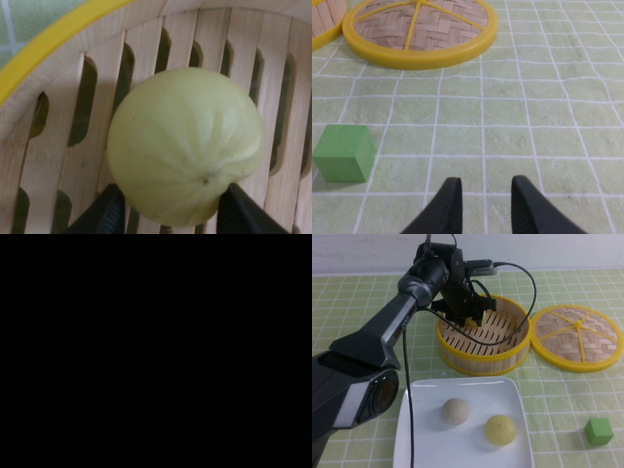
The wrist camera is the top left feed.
The yellow bun near <184, 144> — depth? No need to be exact. Approximately 99mm.
depth from camera for point <175, 85>
No need to be exact. Approximately 106mm.
If you stretched a string from point <21, 44> straight to the yellow bun near <184, 144>, how long would it be? No need to be exact. Approximately 91mm.
